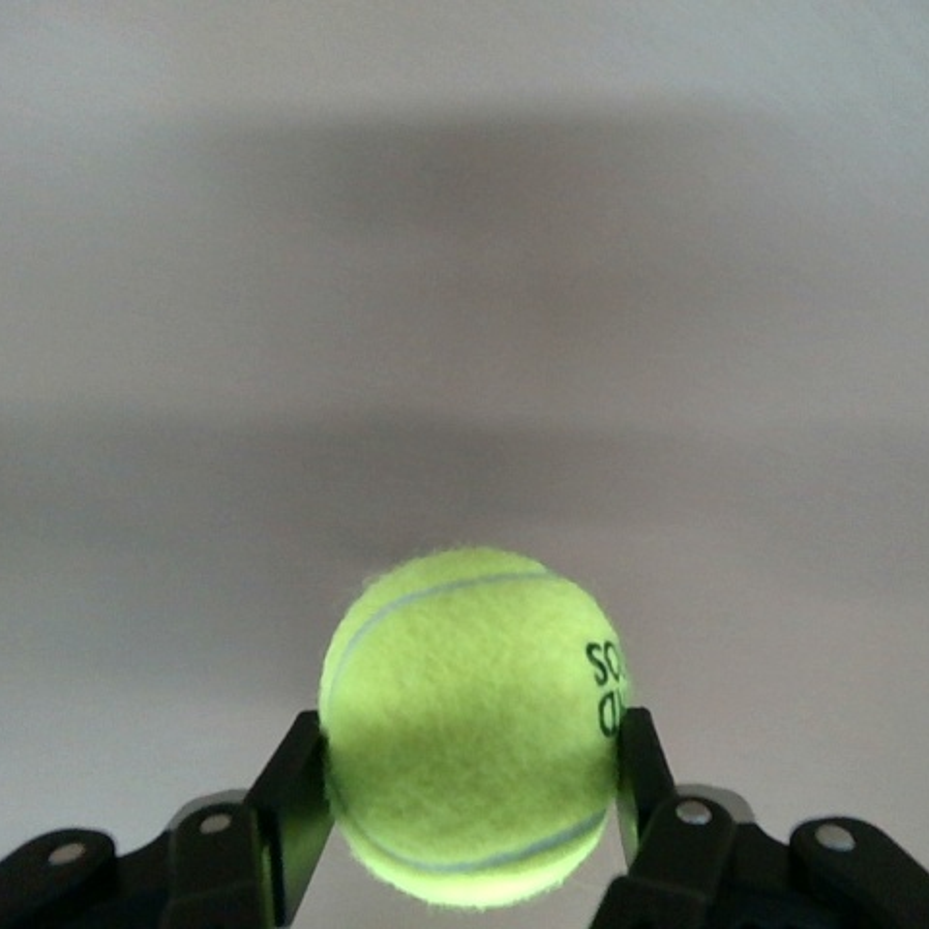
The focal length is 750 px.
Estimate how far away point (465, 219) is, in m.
0.230
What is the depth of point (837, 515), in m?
0.256
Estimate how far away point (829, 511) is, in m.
0.256
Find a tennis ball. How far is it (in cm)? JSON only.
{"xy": [473, 678], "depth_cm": 12.4}
